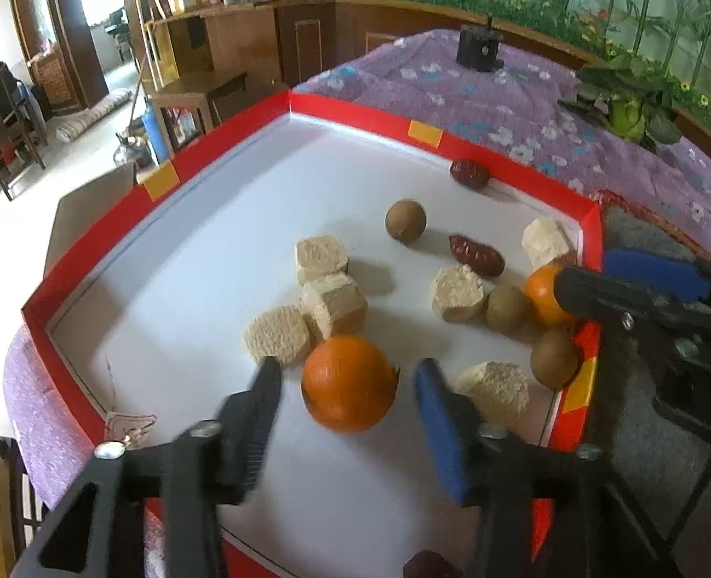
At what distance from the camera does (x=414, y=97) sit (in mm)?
310

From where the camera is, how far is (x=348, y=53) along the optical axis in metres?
1.191

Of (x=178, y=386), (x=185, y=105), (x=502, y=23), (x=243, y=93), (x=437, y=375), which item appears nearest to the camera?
(x=437, y=375)

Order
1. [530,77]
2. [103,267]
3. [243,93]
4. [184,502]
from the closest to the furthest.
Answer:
[184,502]
[103,267]
[530,77]
[243,93]

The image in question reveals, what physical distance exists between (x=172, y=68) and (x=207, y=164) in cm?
193.5

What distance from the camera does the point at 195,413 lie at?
0.125m

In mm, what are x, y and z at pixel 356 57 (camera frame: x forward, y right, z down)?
(1195, 9, -984)

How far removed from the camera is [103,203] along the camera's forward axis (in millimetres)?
625

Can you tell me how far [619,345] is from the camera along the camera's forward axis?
0.146m

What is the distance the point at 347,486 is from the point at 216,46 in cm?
172.8

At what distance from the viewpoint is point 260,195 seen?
0.202m

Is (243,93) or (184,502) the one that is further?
(243,93)

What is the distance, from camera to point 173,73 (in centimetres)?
145.1

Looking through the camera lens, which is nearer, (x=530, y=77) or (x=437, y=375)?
(x=437, y=375)

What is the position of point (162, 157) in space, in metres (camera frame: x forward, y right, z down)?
(1.409, -0.966, -0.661)

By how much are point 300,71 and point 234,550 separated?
1565 mm

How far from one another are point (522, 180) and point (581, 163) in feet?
0.410

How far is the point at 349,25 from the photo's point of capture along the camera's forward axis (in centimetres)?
107.5

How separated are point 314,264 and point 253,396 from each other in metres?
0.074

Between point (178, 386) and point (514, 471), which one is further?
point (178, 386)

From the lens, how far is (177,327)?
0.148 metres

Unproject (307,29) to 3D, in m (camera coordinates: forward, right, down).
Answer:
(1.083, -0.193, -1.067)

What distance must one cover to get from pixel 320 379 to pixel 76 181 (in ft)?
7.490
